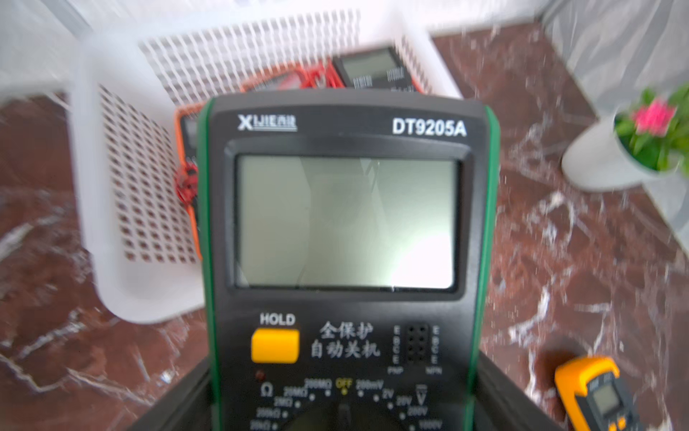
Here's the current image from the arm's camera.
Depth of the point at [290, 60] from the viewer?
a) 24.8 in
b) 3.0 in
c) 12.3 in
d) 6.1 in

c) 12.3 in

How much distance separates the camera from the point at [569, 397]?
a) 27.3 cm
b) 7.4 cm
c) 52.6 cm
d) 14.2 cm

a) 27.3 cm

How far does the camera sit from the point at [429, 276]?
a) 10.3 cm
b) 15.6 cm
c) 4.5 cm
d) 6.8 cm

d) 6.8 cm

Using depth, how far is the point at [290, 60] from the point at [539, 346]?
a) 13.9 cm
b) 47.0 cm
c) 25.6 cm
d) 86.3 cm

b) 47.0 cm

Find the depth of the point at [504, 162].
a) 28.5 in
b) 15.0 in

b) 15.0 in

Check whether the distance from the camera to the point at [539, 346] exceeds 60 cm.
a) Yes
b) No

b) No

